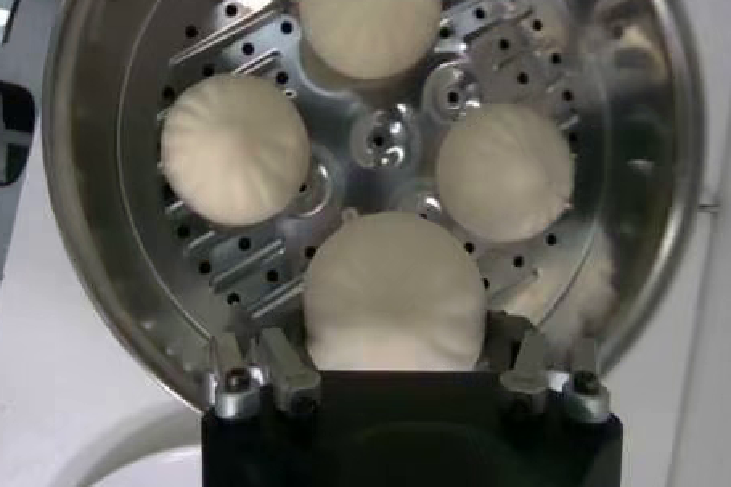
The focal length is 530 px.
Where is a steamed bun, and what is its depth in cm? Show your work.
Location: (236, 140)
Endpoints: (235, 76), (235, 225)
Size in pixels = 225 - 76 = 149 px
Physical size ≈ 7.3 cm
Depth = focal length × physical size / size in pixels = 530 × 7.3 / 149 = 26.0 cm
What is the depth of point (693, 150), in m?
0.25
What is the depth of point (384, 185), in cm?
30.4
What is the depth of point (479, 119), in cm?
27.9
